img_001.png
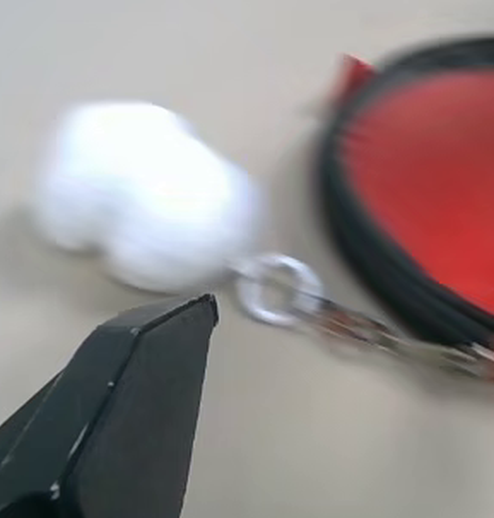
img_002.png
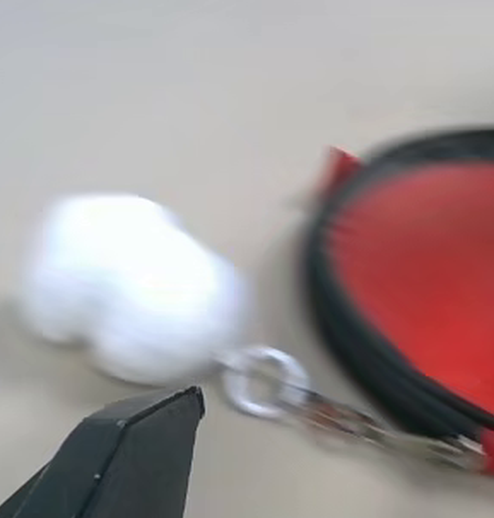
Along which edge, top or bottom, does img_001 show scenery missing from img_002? Bottom
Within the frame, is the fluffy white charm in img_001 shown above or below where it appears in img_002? Above
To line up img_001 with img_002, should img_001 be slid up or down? Down
